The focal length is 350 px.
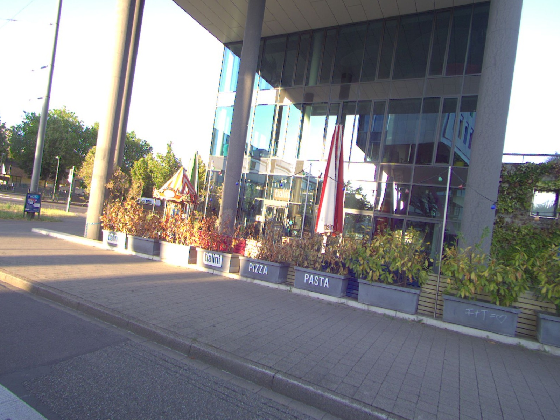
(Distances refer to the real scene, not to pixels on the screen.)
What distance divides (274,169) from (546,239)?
12.8m

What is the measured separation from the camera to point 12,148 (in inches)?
2339

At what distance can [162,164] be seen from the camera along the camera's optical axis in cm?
3067

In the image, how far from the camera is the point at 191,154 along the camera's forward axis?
50.0ft

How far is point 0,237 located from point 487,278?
38.0ft

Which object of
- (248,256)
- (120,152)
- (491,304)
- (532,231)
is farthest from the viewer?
(532,231)

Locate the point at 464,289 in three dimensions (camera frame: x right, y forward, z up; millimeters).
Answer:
(2941, 5667, -1235)

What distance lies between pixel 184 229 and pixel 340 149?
544cm

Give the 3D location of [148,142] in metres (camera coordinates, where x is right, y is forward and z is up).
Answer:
(-29.48, 76.42, 14.46)

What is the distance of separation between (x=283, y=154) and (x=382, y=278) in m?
11.7

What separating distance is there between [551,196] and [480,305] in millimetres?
14939

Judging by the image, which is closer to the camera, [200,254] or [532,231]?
[200,254]

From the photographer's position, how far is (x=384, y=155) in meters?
15.1

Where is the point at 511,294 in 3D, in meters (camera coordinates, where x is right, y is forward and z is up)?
(3.55, 5.47, -1.25)

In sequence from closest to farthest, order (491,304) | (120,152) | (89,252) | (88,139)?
(491,304), (89,252), (120,152), (88,139)

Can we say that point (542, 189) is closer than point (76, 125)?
Yes

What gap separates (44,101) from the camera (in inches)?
645

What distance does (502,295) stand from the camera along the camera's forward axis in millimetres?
5583

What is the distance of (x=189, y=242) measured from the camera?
26.5ft

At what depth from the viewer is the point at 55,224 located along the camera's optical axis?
16.1 meters

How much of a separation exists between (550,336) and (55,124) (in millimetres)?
68319

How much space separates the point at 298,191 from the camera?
25023 mm

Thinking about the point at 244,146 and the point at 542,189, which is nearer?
the point at 244,146
